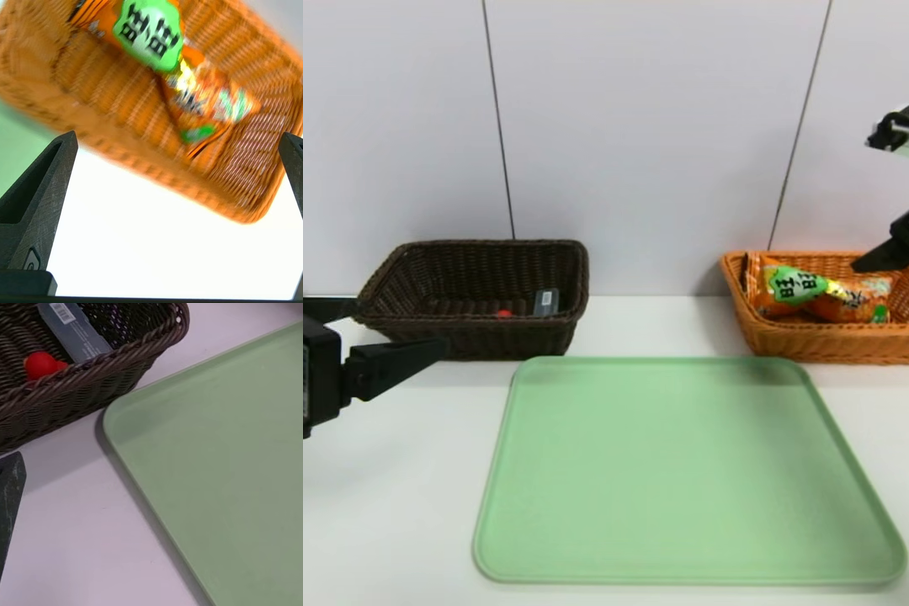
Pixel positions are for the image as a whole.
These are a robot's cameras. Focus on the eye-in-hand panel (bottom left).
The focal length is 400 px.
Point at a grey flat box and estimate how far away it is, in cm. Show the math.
Pixel: (72, 327)
Endpoints: (58, 340), (86, 318)
Span in the image = √((86 − 58)² + (340 − 318)²) = 36 px
Actual span ≈ 3.7 cm
Depth = focal length × actual span / span in the image = 400 × 3.7 / 36 = 41.1 cm
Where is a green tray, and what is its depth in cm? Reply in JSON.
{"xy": [300, 439], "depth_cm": 37.8}
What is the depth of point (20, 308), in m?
0.409
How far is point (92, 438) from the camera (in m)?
0.375
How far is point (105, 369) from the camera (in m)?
0.285
